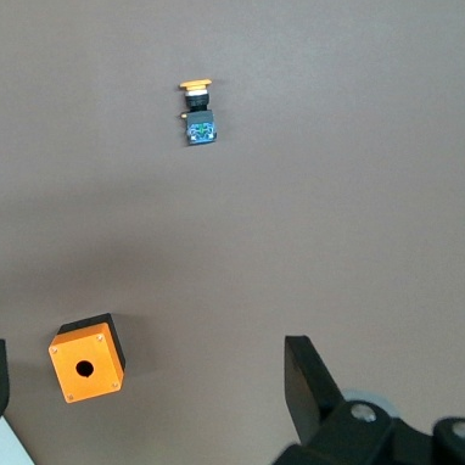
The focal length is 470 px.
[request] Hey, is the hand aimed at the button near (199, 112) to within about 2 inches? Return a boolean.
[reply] False
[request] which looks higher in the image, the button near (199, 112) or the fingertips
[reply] The button near (199, 112)
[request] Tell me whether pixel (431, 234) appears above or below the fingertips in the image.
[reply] Above
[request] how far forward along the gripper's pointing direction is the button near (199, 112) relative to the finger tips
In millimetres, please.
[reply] Approximately 420 millimetres
